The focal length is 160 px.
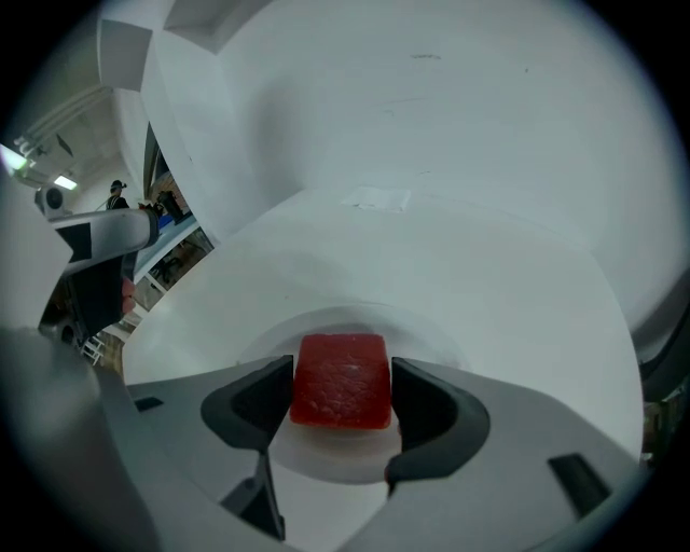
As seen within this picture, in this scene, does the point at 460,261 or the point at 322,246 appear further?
the point at 322,246

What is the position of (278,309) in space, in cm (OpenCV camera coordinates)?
(-7.7, 3.9, 17.9)

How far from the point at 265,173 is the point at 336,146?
0.971 feet

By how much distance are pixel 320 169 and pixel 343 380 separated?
1.507ft

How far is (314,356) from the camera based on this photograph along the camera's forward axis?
9.0 centimetres

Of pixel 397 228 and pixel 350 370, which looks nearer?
pixel 350 370

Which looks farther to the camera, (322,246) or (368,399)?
(322,246)

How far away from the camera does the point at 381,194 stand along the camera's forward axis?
13.06 inches

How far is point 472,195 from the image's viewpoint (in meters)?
0.259

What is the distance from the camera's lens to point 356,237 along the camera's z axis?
0.250 m

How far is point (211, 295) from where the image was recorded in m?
0.207

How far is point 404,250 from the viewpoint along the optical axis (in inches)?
8.50

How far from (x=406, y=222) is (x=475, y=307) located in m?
0.169

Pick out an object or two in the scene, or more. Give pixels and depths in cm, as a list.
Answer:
- grainy red meat cube (341, 381): 8.3 cm

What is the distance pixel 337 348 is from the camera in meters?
0.092

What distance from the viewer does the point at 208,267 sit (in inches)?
10.02

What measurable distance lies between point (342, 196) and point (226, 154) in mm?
443

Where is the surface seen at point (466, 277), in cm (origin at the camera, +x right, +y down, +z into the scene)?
(14.8, 0.2, 17.2)
